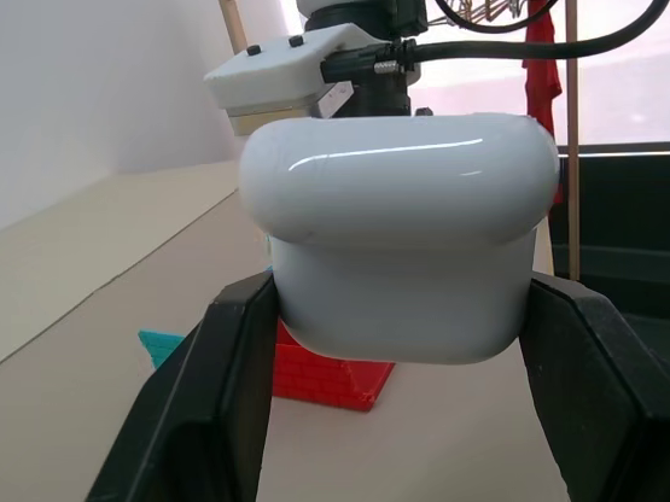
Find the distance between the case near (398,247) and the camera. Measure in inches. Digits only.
3.1
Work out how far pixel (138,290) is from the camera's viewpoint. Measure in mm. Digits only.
421
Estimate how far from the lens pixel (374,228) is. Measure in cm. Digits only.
7.6
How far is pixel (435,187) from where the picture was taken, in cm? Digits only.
7.2
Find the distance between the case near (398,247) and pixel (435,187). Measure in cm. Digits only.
1.2
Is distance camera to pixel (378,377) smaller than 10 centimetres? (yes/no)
no
